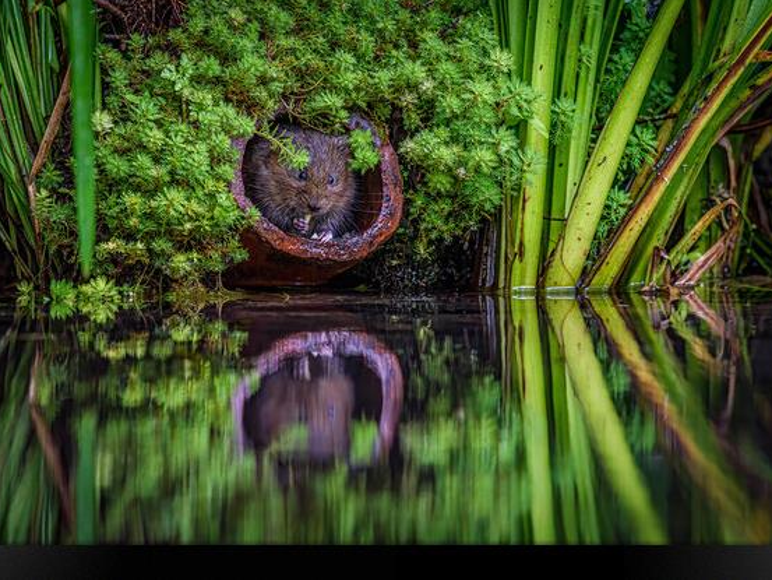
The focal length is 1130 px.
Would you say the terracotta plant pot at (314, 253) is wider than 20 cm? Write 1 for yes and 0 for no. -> 0
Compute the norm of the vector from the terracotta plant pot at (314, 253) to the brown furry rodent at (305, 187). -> approximately 5.3 cm
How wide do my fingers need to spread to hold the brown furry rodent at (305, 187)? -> approximately 8.6 cm
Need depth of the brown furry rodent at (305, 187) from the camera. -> approximately 87.4 cm
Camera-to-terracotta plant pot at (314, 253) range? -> approximately 86.1 cm
